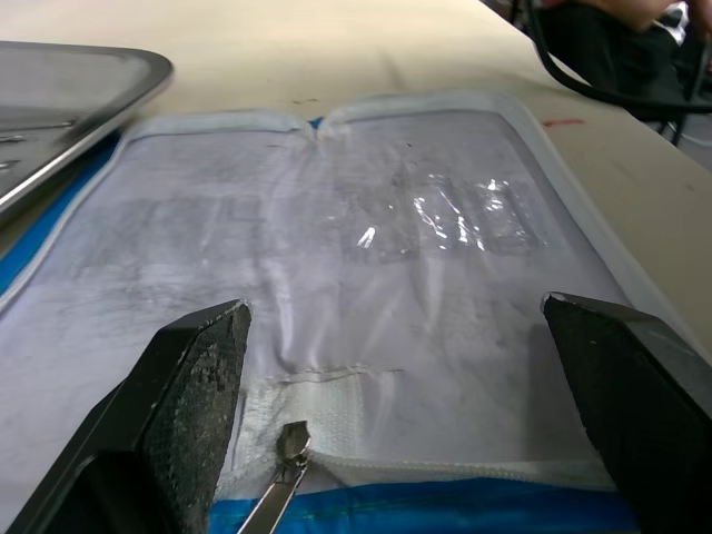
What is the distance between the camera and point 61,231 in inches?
5.17

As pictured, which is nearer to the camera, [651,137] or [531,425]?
[531,425]

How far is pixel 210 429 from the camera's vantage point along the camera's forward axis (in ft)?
0.237

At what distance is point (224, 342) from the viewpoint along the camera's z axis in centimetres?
8.1

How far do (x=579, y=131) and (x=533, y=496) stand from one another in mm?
136

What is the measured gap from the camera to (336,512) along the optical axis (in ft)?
0.246

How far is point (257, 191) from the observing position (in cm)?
14.3

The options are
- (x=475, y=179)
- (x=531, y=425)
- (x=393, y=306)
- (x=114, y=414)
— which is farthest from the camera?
(x=475, y=179)

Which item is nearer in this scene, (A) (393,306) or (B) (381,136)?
(A) (393,306)

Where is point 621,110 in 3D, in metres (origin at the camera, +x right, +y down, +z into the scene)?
(0.107, -0.064, 0.177)

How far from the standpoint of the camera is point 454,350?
9.6 cm

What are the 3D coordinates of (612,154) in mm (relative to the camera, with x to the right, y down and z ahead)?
(87, -38, 148)

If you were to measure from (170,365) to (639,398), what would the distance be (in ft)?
0.230

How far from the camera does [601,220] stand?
121 mm

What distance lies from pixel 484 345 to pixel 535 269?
28mm

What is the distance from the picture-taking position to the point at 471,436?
0.270ft

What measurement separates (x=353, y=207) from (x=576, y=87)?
5.14 inches

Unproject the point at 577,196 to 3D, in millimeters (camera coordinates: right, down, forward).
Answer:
(65, -21, 129)

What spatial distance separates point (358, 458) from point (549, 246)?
7.4 centimetres

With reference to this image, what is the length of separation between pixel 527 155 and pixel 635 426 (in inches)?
4.15

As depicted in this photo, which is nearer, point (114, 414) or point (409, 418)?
point (114, 414)

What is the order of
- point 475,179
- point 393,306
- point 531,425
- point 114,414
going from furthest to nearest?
point 475,179
point 393,306
point 531,425
point 114,414

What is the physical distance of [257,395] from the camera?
0.304 ft
